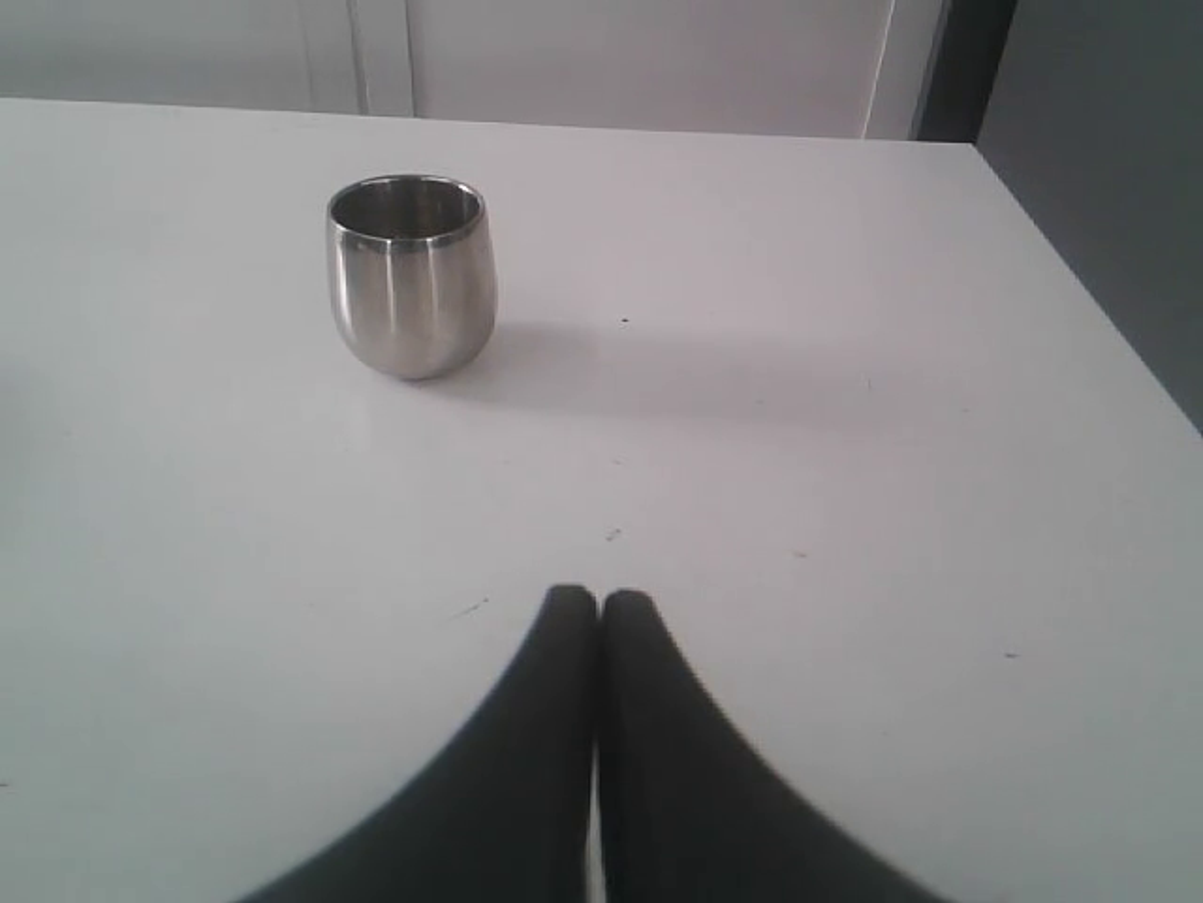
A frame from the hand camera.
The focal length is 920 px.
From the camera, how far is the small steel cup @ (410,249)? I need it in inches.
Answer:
15.2 in from the camera.
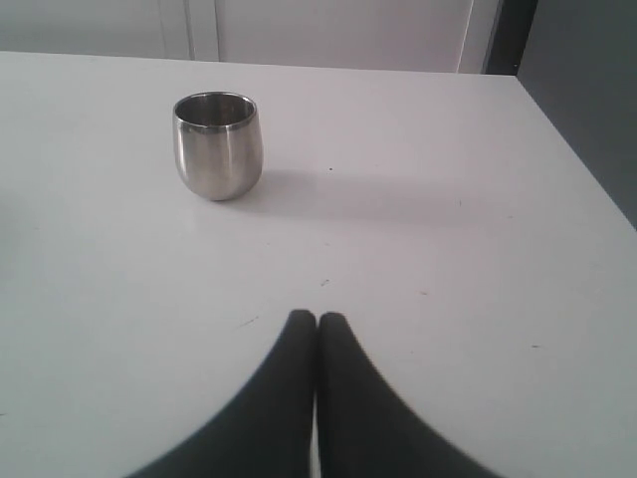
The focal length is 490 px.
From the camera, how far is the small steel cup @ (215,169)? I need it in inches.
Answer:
15.9 in from the camera.
